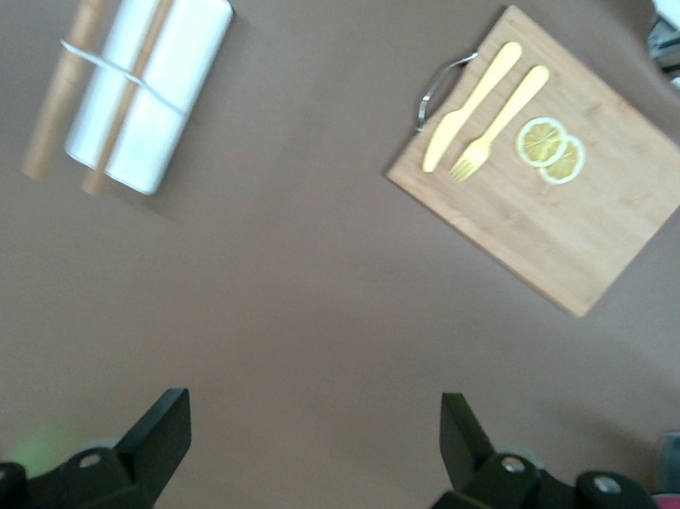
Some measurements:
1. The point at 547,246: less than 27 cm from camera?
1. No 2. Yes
1
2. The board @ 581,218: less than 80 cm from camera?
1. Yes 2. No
1
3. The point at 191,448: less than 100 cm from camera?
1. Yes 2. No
1
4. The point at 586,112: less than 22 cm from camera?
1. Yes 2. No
2
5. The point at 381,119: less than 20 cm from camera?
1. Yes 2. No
2
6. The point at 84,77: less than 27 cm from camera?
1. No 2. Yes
1
